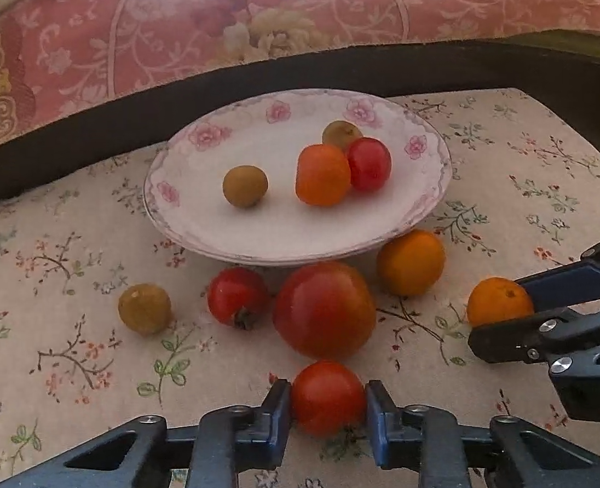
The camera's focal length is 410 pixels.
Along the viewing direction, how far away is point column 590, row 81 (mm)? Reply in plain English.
The estimated depth of point column 590, row 81 from the camera is 378mm.
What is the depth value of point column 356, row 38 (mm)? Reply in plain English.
The estimated depth of point column 356, row 38 from the camera is 314mm.
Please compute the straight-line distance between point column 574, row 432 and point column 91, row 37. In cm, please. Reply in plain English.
The direct distance between point column 574, row 432 and point column 91, row 37 works out to 40.7cm.
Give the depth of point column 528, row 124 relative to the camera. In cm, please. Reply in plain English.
The range from the camera to point column 528, row 124 is 31.4cm.
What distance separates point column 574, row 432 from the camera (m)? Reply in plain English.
Measured from the camera, point column 574, row 432 is 0.136m away.
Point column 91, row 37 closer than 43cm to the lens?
yes
